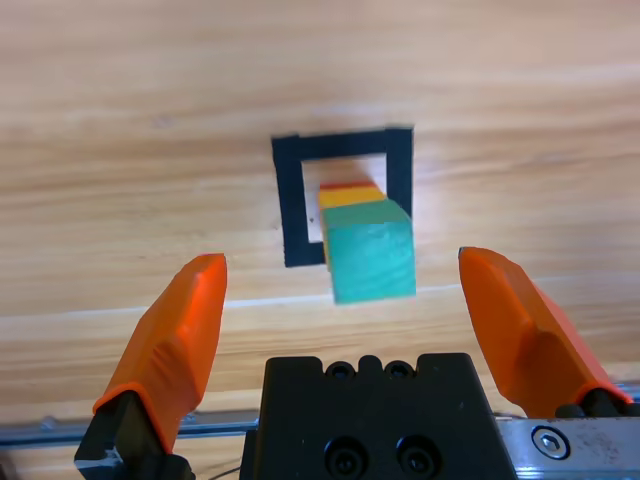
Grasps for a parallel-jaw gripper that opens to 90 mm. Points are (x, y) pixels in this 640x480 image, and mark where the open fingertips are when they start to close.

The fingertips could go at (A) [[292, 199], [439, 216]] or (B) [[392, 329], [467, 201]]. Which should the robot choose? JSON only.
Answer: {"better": "A", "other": "slips"}

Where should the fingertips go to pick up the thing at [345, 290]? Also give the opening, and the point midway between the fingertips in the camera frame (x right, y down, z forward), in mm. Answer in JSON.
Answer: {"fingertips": [[307, 251], [421, 235]], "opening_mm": 65, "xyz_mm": [26, 0, 224]}

